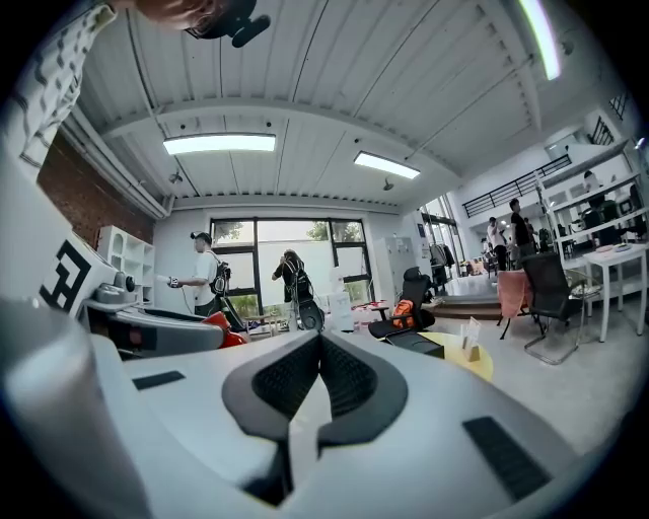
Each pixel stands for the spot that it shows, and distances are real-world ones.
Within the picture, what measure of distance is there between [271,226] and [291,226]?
451mm

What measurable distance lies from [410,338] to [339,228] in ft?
10.85

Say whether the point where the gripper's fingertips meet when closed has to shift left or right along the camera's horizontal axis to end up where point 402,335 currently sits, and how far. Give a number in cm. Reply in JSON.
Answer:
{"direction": "right", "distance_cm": 36.3}

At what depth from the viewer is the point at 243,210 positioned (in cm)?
276.7

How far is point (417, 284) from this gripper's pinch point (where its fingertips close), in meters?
1.91

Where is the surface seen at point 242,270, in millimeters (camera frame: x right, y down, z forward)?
(-1656, 285, 2855)

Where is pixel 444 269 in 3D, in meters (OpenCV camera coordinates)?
(3.631, 0.401, 3.953)

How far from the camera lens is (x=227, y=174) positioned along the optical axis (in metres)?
2.06

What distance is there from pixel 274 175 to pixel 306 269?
195.5cm

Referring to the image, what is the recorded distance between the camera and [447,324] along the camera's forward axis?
2.05 metres

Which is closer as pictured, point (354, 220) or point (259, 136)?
point (259, 136)

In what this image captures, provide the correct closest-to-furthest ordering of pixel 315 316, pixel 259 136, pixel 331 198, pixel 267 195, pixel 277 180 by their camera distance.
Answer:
pixel 259 136 < pixel 315 316 < pixel 277 180 < pixel 267 195 < pixel 331 198

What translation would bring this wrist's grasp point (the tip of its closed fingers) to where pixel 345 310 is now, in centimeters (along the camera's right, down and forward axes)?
(36.5, 92.4, 251.7)

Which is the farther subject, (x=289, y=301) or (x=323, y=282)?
(x=323, y=282)

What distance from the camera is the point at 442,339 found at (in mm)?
580

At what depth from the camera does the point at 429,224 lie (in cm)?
479.3

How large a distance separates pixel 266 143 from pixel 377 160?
4.517 ft

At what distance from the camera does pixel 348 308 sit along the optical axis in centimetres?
264.0

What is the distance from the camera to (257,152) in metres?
1.78

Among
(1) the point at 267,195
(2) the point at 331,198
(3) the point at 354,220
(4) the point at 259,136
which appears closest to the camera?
(4) the point at 259,136

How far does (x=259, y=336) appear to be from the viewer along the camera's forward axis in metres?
2.35

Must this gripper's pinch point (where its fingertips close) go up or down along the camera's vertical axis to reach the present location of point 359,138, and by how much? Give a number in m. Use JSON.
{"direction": "up", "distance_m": 1.658}

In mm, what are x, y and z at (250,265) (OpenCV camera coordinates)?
(-1505, 185, 2920)

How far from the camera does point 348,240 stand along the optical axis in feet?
12.23

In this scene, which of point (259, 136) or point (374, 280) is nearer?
point (259, 136)

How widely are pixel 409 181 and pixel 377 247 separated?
161.8 cm

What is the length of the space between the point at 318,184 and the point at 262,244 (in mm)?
1676
